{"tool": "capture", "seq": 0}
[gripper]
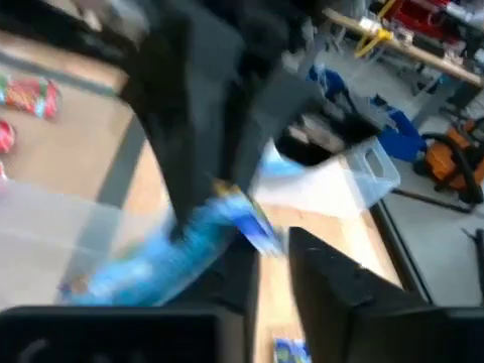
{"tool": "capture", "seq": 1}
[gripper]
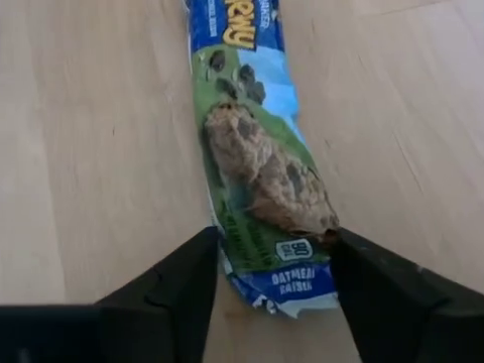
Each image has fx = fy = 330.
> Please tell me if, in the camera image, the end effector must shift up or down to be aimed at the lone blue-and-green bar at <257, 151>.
Up.
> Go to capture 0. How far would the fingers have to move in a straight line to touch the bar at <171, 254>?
Around 0.034 m.
